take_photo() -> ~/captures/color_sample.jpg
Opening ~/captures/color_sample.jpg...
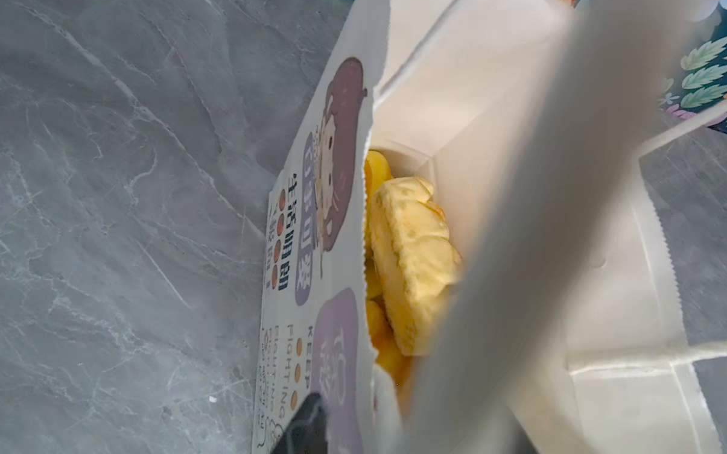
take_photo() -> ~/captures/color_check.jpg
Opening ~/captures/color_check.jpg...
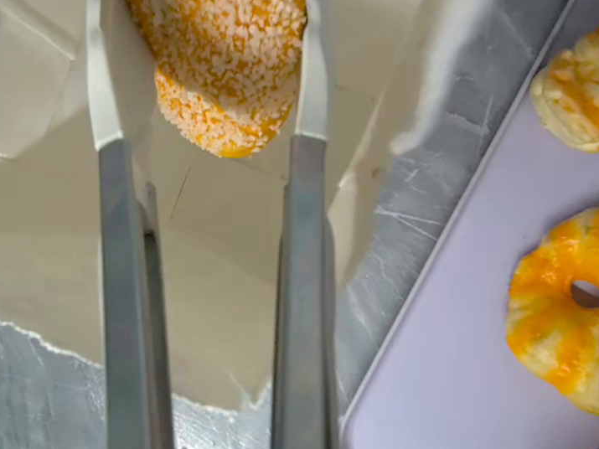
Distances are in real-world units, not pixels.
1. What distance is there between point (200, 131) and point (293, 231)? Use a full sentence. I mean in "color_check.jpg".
The segment joining point (200, 131) and point (293, 231) has a length of 8.2 cm.
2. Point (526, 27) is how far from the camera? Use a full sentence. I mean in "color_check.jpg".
The photo places point (526, 27) at a depth of 39.7 cm.
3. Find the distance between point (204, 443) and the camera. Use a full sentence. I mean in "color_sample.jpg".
From the lens, point (204, 443) is about 32.7 cm away.
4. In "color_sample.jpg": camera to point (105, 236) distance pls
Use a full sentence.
Point (105, 236) sits 34.2 cm from the camera.
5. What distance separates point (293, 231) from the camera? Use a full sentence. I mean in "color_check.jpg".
The z-distance from the camera to point (293, 231) is 9.6 cm.
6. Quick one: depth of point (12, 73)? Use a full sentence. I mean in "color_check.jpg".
The estimated depth of point (12, 73) from the camera is 16.9 cm.
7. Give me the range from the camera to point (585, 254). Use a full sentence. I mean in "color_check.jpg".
The camera is separated from point (585, 254) by 36.3 cm.
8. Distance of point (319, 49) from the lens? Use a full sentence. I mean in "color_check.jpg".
In camera coordinates, point (319, 49) has a depth of 12.6 cm.
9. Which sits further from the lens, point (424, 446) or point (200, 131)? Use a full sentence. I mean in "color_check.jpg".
Of point (200, 131) and point (424, 446), the one with the larger depth is point (424, 446).
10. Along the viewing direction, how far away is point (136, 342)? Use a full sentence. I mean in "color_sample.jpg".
In camera coordinates, point (136, 342) has a depth of 33.0 cm.
